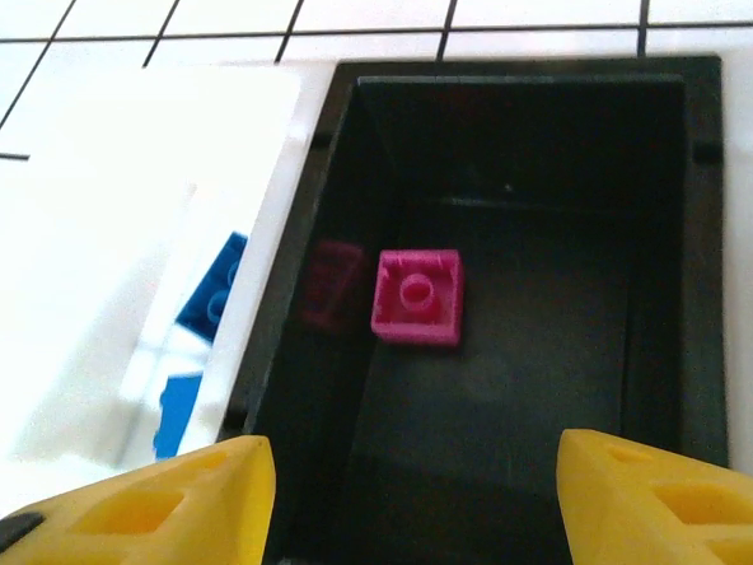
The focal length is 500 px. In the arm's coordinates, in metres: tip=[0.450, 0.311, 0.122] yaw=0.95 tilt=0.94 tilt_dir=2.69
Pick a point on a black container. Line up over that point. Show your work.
Black container: at (669, 284)
Going straight down, the gripper lands at: (478, 489)
Error right in the picture ≈ 0.062 m
Error up in the picture ≈ 0.044 m
Picture right, in the arm's axes = (cos(yaw), sin(yaw)) = (cos(0.95), sin(0.95)) = (0.582, 0.813)
Picture up, in the arm's axes = (-sin(yaw), cos(yaw)) = (-0.813, 0.582)
Move = error right · picture right + error up · picture up = 0.062 · (0.582, 0.813) + 0.044 · (-0.813, 0.582) = (0.000, 0.076) m
Goal = tip + move = (0.450, 0.311) + (0.000, 0.076) = (0.450, 0.387) m
Distance to move = √(0.000² + 0.076²) = 0.076 m
Already lined up (within 0.02 m)? 0.076 ≥ 0.02, so no
